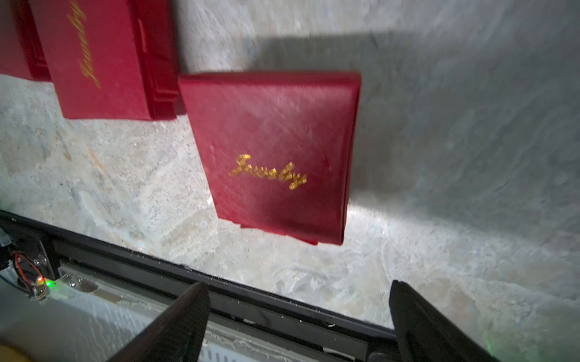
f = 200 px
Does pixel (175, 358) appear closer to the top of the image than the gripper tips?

no

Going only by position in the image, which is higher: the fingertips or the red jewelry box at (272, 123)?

the red jewelry box at (272, 123)

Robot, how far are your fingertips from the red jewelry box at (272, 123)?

7.5 centimeters

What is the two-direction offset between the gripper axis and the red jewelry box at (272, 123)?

left: 1.1 centimeters, up: 6.7 centimeters

